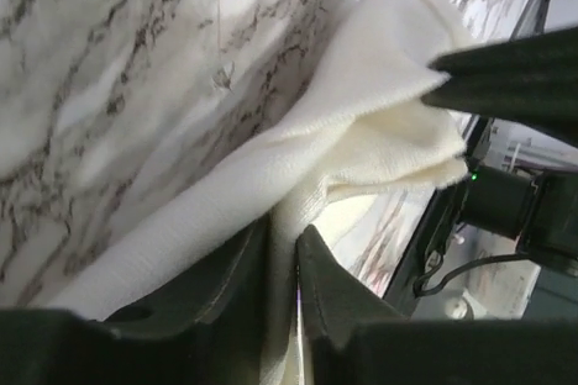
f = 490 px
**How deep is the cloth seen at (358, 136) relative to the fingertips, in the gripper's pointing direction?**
0.5 inches

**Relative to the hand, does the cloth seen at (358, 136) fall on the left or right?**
right

